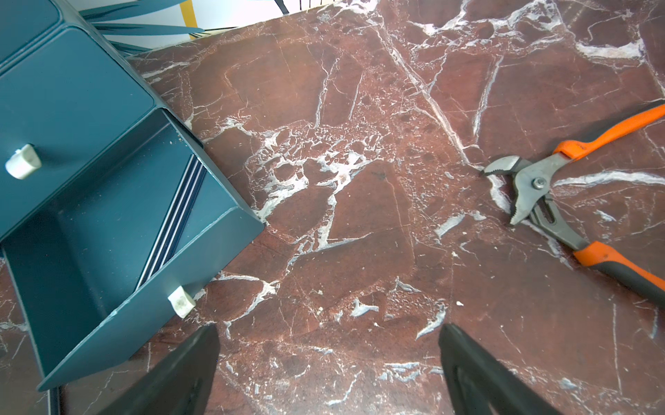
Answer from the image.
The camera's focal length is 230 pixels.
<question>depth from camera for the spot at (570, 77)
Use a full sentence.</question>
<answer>As far as I can tell, the spot at (570, 77) is 261 mm from the camera.</answer>
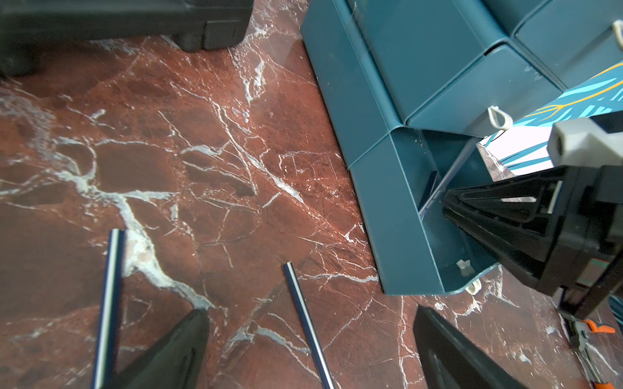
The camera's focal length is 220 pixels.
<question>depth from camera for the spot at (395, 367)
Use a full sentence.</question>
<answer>As far as I can tell, the spot at (395, 367) is 182 mm from the camera.</answer>
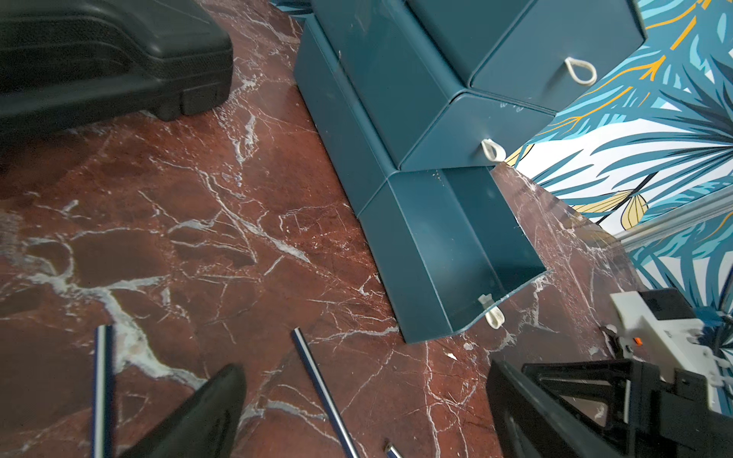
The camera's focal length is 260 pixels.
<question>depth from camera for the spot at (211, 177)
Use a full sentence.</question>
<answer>As far as I can tell, the spot at (211, 177) is 216 mm from the camera.</answer>
